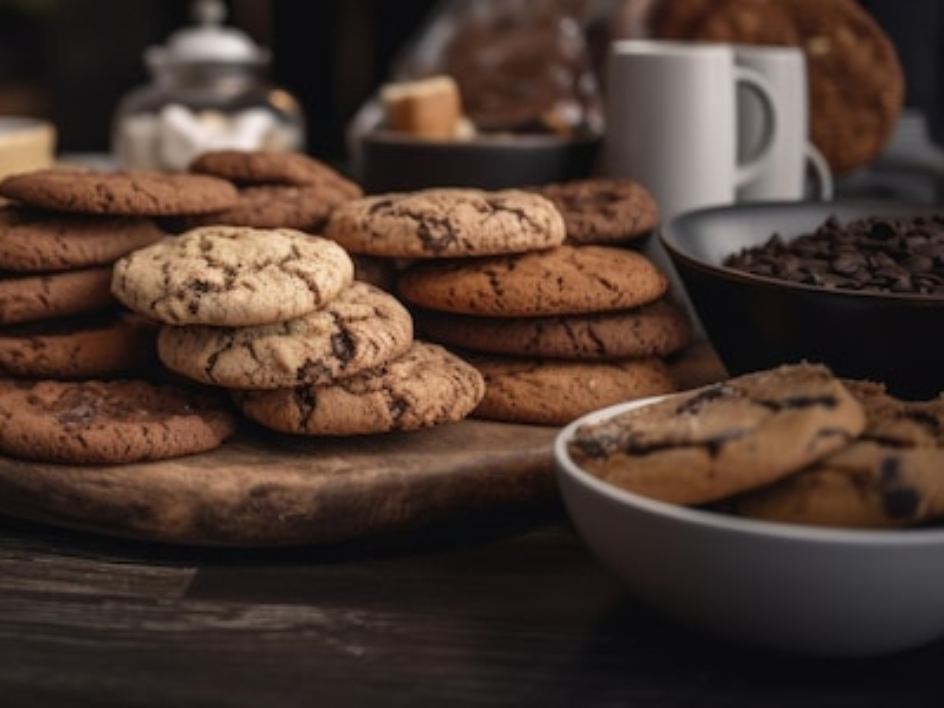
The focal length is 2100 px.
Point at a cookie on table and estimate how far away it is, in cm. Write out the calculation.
Location: (723, 435)
Opposite edges: (577, 463), (862, 407)
Size in the image = √((862 − 577)² + (463 − 407)²) = 290 px
Actual size ≈ 8.3 cm
Depth = focal length × actual size / size in the image = 2100 × 8.3 / 290 = 60.1 cm
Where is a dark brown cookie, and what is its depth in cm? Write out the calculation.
Location: (567, 333)
Opposite edges: (416, 331), (692, 331)
Size in the image = 692 − 416 = 276 px
Actual size ≈ 9.4 cm
Depth = focal length × actual size / size in the image = 2100 × 9.4 / 276 = 71.5 cm
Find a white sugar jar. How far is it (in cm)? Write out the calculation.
Location: (204, 97)
Opposite edges: (114, 130), (267, 74)
Size in the image = √((267 − 114)² + (130 − 74)²) = 163 px
Actual size ≈ 7.8 cm
Depth = focal length × actual size / size in the image = 2100 × 7.8 / 163 = 100.5 cm
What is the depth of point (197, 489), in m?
0.657
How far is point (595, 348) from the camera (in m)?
0.708
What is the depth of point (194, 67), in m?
1.022
